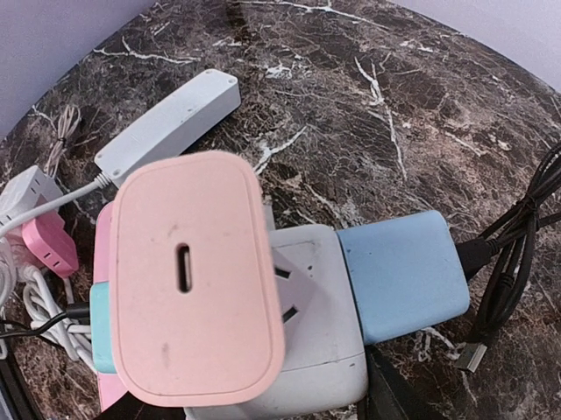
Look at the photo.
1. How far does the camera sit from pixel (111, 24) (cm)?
47.6
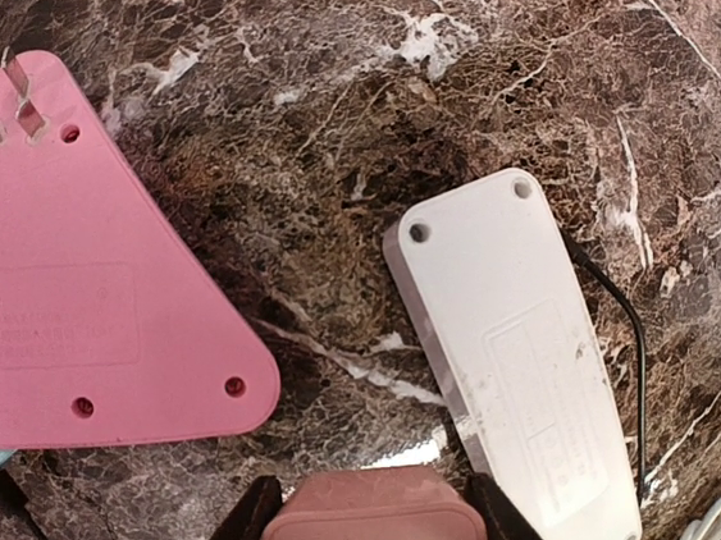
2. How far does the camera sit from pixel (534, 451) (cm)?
12.4
